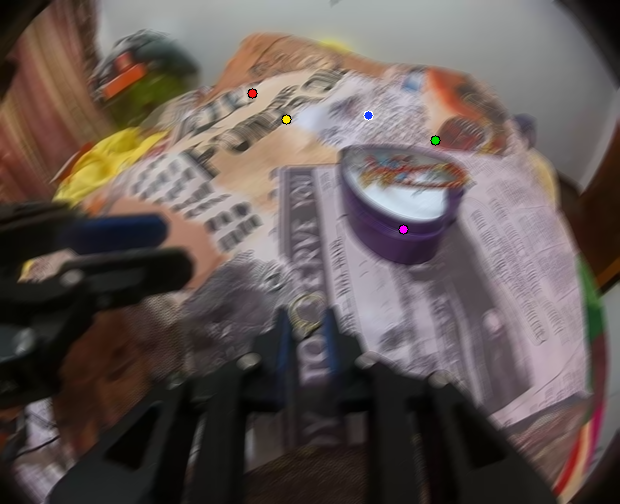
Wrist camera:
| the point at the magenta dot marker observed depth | 5 inches |
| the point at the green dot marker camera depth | 9 inches |
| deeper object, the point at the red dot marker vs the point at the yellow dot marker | The point at the red dot marker |
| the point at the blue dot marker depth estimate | 9 inches |
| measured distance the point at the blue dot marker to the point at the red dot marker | 7 inches |
